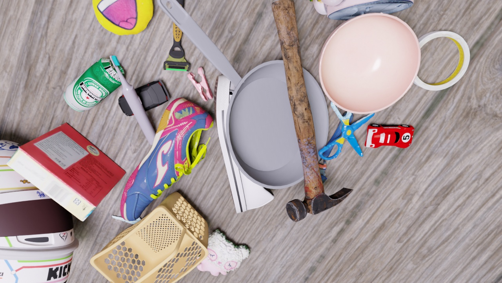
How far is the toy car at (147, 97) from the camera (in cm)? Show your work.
Edge pixels: (120, 108), (166, 88)
Actual span ≈ 8.6 cm
Apparent span = √((166 - 120)² + (108 - 88)²) = 50 px
Focal length ≈ 360 px
Depth = focal length · actual span / apparent span = 360 · 8.6 / 50 = 61.9 cm
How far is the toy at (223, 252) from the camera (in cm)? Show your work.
Edge pixels: (222, 232), (200, 271)
Actual span ≈ 8.9 cm
Apparent span = √((222 - 200)² + (271 - 232)²) = 45 px
Depth = focal length · actual span / apparent span = 360 · 8.9 / 45 = 71.2 cm
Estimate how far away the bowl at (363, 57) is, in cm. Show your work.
Edge pixels: (318, 64), (420, 63)
Actual span ≈ 15.7 cm
Apparent span = √((420 - 318)² + (64 - 63)²) = 102 px
Depth = focal length · actual span / apparent span = 360 · 15.7 / 102 = 55.4 cm
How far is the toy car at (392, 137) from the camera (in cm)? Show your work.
Edge pixels: (366, 136), (412, 137)
Actual span ≈ 8.0 cm
Apparent span = √((412 - 366)² + (137 - 136)²) = 46 px
Depth = focal length · actual span / apparent span = 360 · 8.0 / 46 = 62.6 cm
